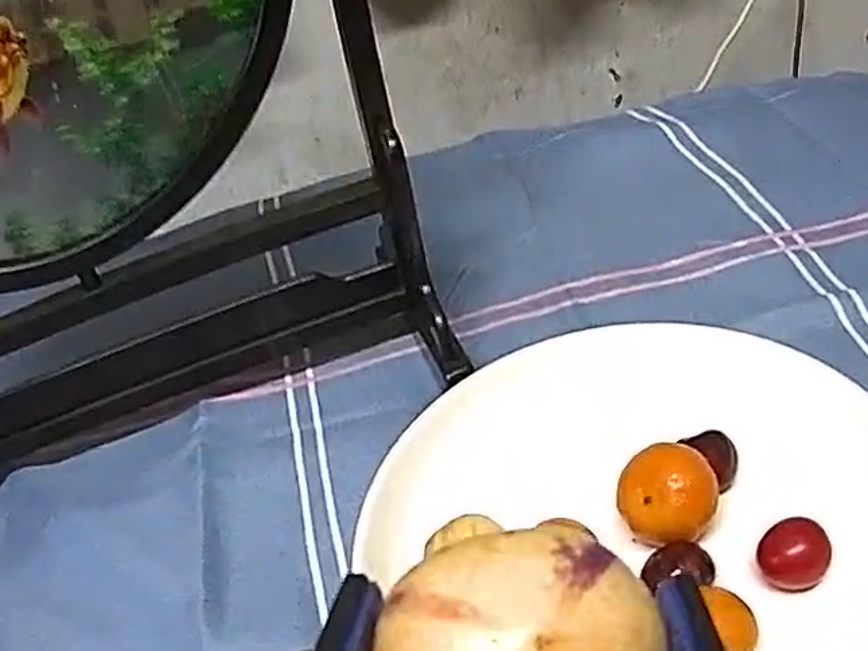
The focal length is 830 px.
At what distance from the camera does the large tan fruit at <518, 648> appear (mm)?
99 mm.

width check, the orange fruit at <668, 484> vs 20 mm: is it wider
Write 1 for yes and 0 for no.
1

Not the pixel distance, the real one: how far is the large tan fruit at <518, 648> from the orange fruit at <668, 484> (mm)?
253 mm.

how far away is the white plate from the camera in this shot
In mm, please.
411 mm.

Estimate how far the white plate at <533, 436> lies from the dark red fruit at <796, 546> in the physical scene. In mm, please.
144 mm.

